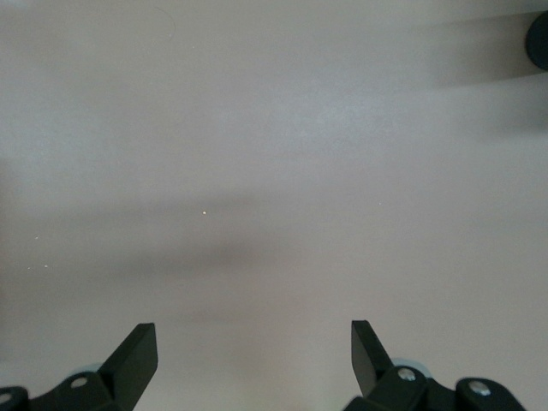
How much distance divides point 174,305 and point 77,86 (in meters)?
0.416

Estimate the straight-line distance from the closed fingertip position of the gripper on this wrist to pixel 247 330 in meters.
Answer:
0.488

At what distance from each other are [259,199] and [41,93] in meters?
0.411

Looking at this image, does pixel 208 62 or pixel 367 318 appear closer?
pixel 208 62

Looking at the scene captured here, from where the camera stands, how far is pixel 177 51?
1.784 feet

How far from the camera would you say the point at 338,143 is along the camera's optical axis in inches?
22.21

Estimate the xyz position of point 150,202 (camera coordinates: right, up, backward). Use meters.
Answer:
(-0.222, 0.008, -0.583)

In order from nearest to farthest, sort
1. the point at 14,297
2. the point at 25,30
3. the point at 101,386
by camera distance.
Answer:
the point at 101,386 < the point at 25,30 < the point at 14,297

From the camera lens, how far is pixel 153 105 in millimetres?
557

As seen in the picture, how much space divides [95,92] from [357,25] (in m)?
0.449

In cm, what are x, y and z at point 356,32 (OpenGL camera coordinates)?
(13.1, 28.4, -53.5)

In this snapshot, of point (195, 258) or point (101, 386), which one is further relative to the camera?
point (195, 258)

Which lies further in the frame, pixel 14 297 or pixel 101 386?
pixel 14 297

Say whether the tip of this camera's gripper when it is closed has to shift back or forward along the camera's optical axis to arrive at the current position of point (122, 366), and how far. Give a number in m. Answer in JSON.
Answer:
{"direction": "back", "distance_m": 0.047}

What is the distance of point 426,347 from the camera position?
62.1 centimetres

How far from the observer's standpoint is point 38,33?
1.775 feet

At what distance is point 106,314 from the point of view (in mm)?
617

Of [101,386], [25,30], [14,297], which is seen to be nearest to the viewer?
[101,386]

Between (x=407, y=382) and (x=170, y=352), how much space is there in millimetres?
621

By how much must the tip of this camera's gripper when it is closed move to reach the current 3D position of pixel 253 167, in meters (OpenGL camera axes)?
(-0.029, 0.128, -0.408)

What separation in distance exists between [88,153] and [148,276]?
0.242m

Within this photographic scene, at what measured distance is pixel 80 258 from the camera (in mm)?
601

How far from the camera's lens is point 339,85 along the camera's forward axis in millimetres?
549

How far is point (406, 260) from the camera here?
0.595 meters

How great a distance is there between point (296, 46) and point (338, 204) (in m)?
0.272

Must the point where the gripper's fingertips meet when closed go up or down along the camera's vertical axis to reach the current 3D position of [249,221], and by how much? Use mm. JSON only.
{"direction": "up", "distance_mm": 34}

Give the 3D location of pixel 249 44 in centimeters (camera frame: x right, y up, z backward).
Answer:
(-4.4, 26.7, -54.0)
